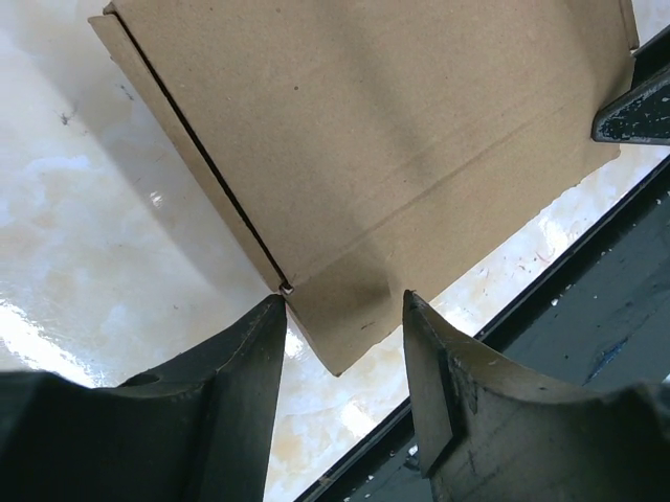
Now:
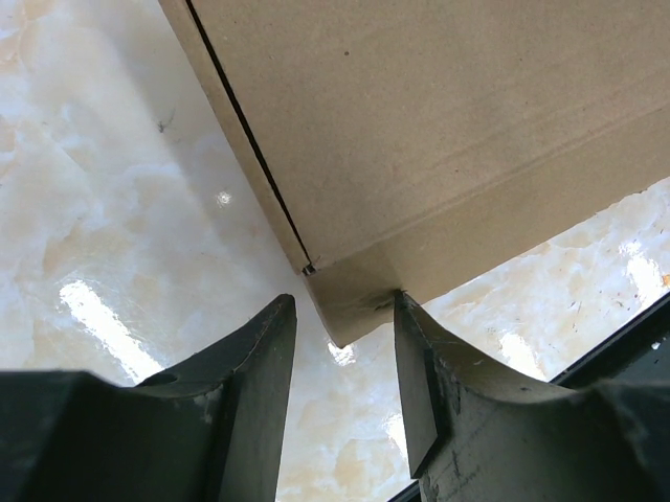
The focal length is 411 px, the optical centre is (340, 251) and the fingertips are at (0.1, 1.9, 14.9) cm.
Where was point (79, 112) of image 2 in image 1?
out of view
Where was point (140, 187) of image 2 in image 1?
[47, 182]
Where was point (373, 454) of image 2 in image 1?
[309, 427]
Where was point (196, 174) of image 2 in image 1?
[107, 166]
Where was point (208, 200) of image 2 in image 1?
[122, 191]
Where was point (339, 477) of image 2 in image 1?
[278, 453]
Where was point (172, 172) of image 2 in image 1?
[80, 164]
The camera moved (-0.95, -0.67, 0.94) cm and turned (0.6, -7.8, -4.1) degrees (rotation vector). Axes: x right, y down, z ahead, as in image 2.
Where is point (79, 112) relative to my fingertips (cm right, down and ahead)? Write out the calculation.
Same point in image 1: out of view, so can't triangulate
Depth ≈ 14.5 cm
Right of the camera ≈ -9.4 cm
Down from the camera ≈ -5.0 cm
From the fingertips = (right, down, depth) − fingertips = (-9.4, -5.0, 14.5) − (0.1, 1.9, 14.9) = (-9.5, -6.9, -0.4) cm
If I closed now, would that point be between the fingertips? no
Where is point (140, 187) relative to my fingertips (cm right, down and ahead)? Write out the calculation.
Same point in image 1: (47, 182)
Lens distortion: small, but there's too little parallax to triangulate reliably
Depth ≈ 15.4 cm
Right of the camera = (x − centre x) × depth ÷ focal length = (140 − 340) × 15.4 ÷ 411 = -7.5 cm
Down from the camera = (y − centre y) × depth ÷ focal length = (187 − 251) × 15.4 ÷ 411 = -2.4 cm
From the fingertips = (right, down, depth) − fingertips = (-7.5, -2.4, 15.4) − (0.1, 1.9, 14.9) = (-7.6, -4.3, 0.5) cm
If I closed now, would that point be between the fingertips? no
